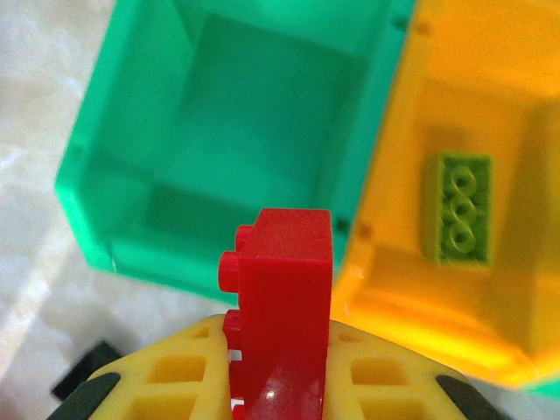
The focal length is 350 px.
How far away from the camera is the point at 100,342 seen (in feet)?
0.662

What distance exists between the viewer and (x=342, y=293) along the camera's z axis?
5.92 inches

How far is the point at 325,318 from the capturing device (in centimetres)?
6.3

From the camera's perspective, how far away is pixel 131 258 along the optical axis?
175mm

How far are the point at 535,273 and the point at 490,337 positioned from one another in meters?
0.043

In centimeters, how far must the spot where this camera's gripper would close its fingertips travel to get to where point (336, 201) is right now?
6.4

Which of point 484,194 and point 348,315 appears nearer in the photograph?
point 348,315

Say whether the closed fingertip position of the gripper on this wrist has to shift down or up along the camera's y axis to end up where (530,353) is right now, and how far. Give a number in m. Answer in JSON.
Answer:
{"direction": "down", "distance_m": 0.036}

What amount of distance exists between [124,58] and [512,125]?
23.0 centimetres

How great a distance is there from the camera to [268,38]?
0.718 ft

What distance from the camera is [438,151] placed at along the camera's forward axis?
0.715 feet

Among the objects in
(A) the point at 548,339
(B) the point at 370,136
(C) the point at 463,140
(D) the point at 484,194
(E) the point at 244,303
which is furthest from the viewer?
(C) the point at 463,140

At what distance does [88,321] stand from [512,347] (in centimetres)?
24.1

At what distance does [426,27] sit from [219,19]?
132 millimetres

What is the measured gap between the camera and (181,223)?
0.702 ft

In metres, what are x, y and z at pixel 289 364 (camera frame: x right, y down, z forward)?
(0.003, 0.029, 0.067)

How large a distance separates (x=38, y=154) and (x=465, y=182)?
260 millimetres

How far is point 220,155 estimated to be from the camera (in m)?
0.216

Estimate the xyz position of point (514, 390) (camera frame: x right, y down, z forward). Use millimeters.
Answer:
(155, 115, 219)

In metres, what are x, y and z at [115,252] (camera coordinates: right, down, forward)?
(-0.080, 0.020, 0.173)

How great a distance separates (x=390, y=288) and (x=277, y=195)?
91mm

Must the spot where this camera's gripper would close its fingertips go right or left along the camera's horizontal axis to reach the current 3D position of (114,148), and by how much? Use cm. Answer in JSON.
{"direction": "left", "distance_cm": 7.4}

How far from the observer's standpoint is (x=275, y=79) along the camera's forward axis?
21.8 centimetres

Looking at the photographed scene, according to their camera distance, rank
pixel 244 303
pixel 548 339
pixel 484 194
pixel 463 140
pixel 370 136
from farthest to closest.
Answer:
pixel 463 140 → pixel 484 194 → pixel 548 339 → pixel 370 136 → pixel 244 303

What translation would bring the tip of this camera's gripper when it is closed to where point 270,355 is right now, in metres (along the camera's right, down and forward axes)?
(-0.001, -0.007, -0.027)

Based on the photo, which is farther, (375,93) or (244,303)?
(375,93)

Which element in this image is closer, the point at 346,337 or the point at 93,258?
the point at 346,337
